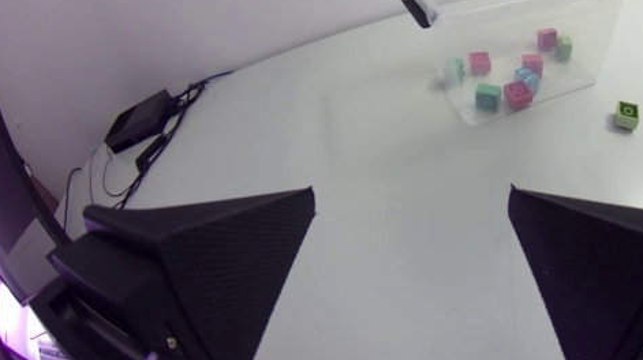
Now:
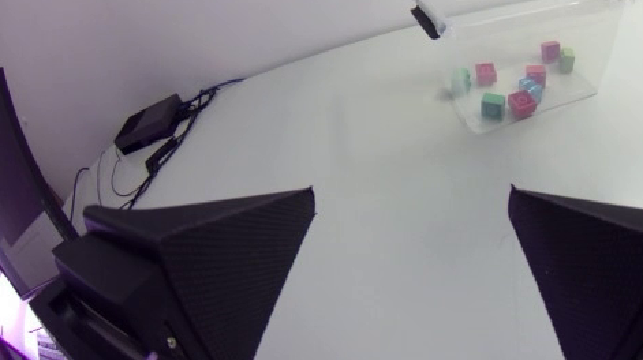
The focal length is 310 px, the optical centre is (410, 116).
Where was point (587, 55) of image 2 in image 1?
[585, 43]
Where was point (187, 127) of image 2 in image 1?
[176, 123]
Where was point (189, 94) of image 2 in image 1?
[177, 89]
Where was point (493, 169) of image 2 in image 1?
[489, 164]
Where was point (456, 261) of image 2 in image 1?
[451, 260]
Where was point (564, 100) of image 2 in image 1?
[561, 90]
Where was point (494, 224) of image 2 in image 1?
[492, 222]
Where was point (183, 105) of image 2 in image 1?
[172, 101]
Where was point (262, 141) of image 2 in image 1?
[251, 136]
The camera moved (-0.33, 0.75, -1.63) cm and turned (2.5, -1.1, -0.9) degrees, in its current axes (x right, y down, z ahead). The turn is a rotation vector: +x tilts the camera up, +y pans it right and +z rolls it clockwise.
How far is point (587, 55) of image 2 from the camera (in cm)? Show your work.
In image 1: (585, 43)
Lens distortion: too large to triangulate
Depth ≈ 37.0 cm
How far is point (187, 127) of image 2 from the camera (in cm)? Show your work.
In image 1: (176, 123)
Lens distortion: too large to triangulate
Depth ≈ 59.7 cm
